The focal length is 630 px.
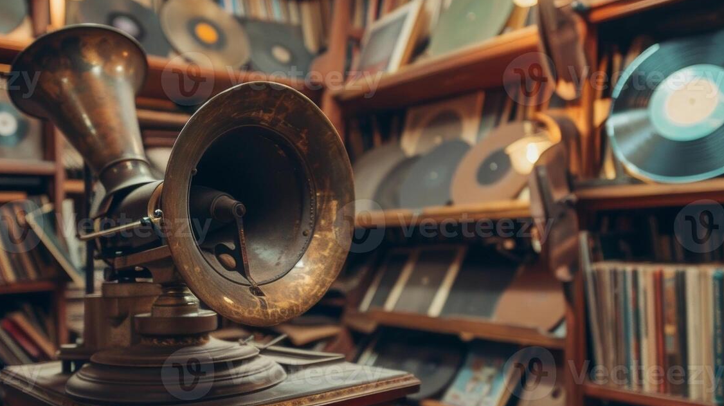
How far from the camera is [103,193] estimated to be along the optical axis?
48.3 inches

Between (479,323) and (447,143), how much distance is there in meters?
0.71

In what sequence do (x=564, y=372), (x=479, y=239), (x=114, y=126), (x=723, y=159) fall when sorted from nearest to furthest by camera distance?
(x=114, y=126) → (x=723, y=159) → (x=564, y=372) → (x=479, y=239)

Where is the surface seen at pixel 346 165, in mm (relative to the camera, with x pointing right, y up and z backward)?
(-29, 66, -1111)

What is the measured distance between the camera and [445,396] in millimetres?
2148

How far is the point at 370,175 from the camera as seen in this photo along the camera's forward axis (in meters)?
2.59

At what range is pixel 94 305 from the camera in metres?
1.16

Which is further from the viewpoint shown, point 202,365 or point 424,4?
point 424,4

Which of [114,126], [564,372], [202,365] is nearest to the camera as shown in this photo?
[202,365]

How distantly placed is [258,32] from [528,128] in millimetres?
1265

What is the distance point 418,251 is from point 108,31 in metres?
1.54

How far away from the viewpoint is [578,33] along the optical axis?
5.76 feet

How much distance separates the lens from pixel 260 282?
3.22ft

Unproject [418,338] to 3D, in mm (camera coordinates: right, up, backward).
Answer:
(216, -528, -2420)

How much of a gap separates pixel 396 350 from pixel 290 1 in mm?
1669

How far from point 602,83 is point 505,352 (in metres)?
0.92

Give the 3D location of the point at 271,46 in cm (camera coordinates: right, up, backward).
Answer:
(-40, 67, -273)

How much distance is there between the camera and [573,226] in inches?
67.3

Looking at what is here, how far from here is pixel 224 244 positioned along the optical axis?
3.39ft

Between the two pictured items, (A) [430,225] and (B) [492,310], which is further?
(A) [430,225]

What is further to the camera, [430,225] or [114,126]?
[430,225]

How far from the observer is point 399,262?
252cm

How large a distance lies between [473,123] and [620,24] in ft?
2.14
